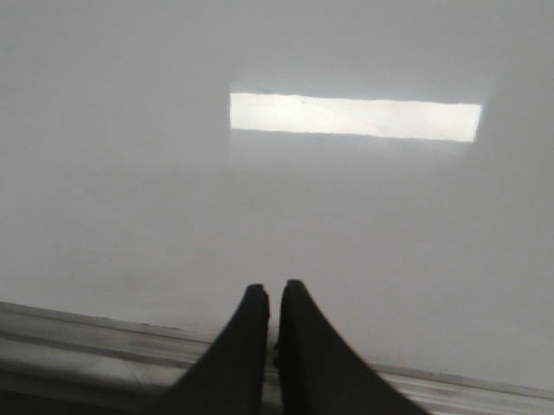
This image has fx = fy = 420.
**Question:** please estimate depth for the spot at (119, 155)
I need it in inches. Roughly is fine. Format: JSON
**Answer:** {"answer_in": 8}

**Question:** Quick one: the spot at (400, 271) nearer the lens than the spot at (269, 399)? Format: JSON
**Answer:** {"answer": true}

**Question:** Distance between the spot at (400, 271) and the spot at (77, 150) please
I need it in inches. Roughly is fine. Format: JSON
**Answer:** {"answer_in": 6}

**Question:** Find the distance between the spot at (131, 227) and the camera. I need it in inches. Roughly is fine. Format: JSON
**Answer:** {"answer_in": 8}

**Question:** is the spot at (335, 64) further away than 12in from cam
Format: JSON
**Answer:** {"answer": false}

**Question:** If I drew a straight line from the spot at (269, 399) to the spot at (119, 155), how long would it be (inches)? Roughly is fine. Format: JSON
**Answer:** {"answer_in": 6}

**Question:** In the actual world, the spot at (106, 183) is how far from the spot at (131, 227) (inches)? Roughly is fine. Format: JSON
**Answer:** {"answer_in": 1}

